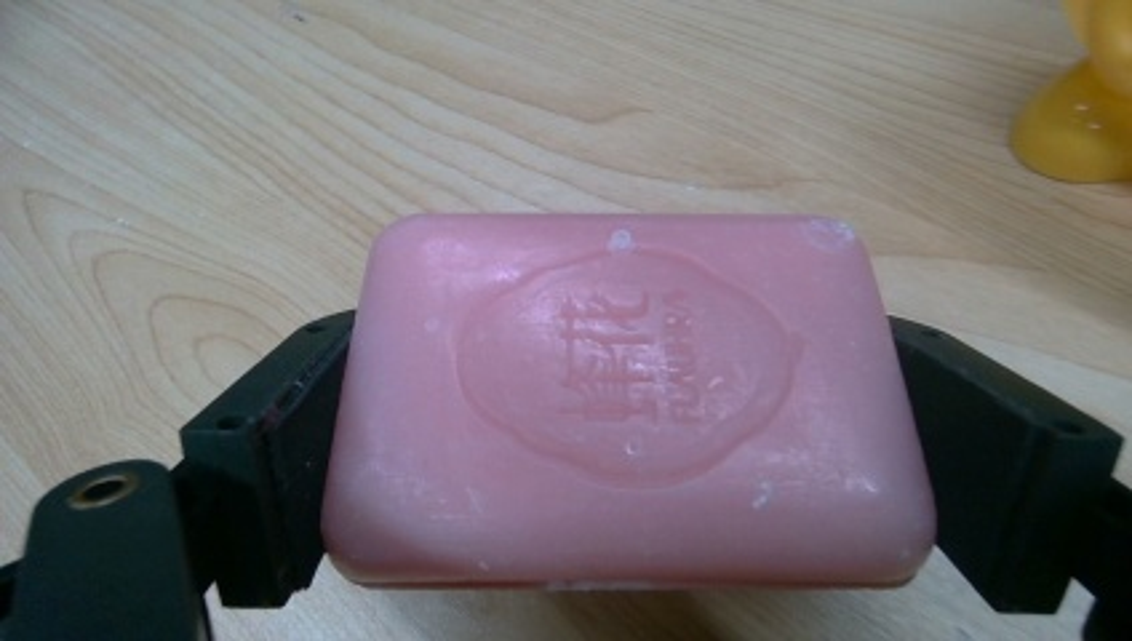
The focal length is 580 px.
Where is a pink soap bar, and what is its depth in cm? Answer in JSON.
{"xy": [626, 415], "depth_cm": 6.9}
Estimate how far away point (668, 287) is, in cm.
7.7
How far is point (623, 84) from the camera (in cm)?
18.1
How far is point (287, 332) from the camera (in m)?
0.150
